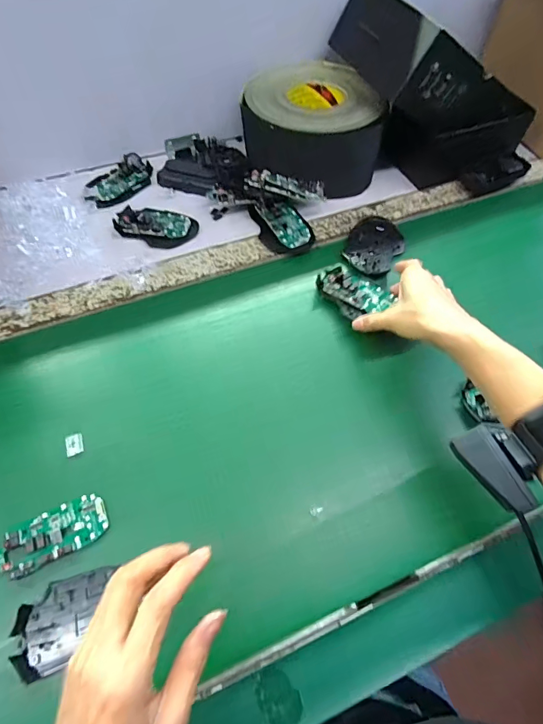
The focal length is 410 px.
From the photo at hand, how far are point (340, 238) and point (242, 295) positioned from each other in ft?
0.551

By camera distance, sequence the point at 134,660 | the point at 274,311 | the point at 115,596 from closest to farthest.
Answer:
the point at 134,660 < the point at 115,596 < the point at 274,311

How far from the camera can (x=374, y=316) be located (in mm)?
437

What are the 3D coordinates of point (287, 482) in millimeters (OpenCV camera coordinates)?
(18, 137, 462)

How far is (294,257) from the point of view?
547mm

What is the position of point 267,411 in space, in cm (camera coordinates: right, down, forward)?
(-0.5, 5.9, 48.6)

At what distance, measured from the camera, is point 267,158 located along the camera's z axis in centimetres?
58.5

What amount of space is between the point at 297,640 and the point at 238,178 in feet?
1.814

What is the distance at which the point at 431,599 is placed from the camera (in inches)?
14.25

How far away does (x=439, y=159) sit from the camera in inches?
23.86

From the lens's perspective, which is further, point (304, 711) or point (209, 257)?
point (209, 257)

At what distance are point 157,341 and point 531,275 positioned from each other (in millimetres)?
826

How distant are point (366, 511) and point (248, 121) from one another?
536 millimetres

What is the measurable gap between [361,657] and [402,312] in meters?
0.307

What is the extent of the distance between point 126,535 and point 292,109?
1.872 ft

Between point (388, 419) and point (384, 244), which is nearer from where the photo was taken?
point (388, 419)

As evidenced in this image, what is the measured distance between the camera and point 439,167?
2.015 feet

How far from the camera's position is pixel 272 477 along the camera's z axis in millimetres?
464

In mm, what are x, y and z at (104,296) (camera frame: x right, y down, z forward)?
(-208, -82, 506)

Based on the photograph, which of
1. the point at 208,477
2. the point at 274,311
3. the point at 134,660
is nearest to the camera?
the point at 134,660

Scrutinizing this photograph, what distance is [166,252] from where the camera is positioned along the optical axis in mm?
548

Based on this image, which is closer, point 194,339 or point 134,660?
point 134,660

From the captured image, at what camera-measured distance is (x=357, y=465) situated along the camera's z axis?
0.455 metres
